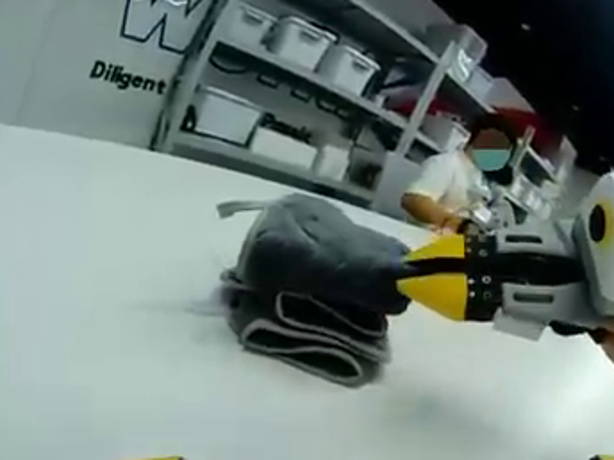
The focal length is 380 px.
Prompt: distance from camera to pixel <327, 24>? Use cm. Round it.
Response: 260 cm

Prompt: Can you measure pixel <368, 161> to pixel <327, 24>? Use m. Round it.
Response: 1.22 m

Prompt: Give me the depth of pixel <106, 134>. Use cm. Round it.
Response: 215 cm

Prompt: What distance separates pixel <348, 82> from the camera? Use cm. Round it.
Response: 224 cm

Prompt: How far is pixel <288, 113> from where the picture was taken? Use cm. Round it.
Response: 279 cm

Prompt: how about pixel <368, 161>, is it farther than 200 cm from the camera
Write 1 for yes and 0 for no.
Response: 1

